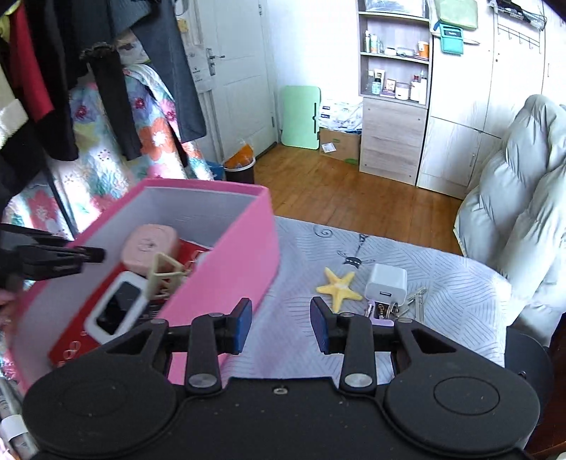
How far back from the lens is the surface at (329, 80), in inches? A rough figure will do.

Close to 70 in.

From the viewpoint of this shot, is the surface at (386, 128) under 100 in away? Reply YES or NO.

YES

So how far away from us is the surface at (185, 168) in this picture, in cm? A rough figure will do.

The depth is 114 cm.

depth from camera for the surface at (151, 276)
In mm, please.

Close to 248 mm.

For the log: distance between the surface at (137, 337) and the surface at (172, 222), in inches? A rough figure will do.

Roughly 12 in.

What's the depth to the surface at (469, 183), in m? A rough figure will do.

Estimated at 1.43 m.

